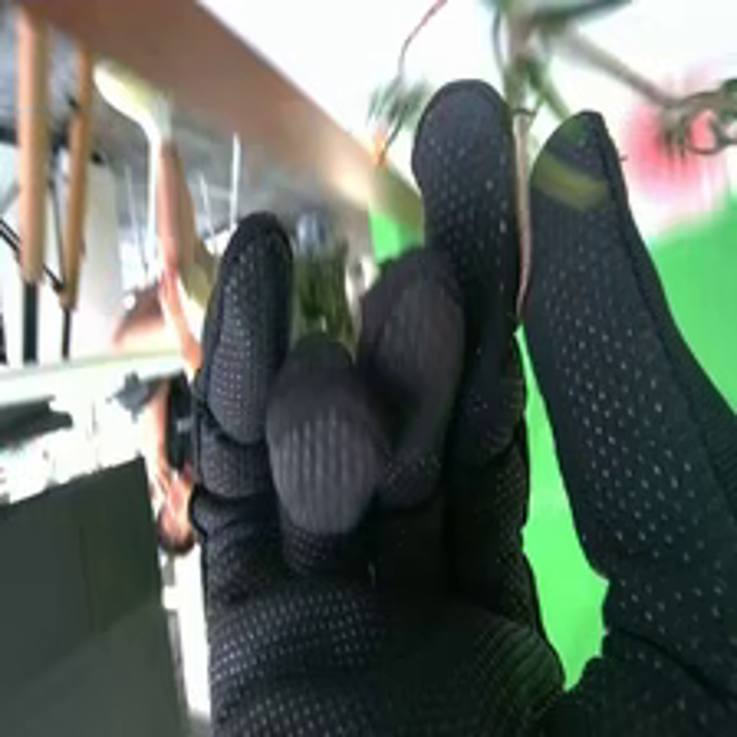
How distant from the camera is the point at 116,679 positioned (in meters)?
0.75

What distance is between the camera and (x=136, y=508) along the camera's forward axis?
2.589 feet

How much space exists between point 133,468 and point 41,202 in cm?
32.6

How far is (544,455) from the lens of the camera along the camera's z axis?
3.835 feet

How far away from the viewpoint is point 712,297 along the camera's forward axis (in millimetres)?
972

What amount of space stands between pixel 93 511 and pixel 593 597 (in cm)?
128.8

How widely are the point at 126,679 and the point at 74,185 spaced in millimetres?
682

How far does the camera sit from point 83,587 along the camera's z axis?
70.8 centimetres

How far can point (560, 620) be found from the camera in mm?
1140

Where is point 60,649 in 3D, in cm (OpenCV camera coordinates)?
(-57.0, 29.3, 67.5)

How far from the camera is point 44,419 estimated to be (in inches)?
28.45

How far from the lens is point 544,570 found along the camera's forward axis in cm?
116.0

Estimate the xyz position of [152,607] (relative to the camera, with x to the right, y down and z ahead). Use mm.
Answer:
(-485, 300, 815)

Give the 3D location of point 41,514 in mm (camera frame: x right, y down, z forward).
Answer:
(-592, 150, 659)

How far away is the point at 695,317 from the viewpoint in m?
0.98

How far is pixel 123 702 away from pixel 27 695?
6.40 inches

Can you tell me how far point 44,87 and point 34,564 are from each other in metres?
0.46
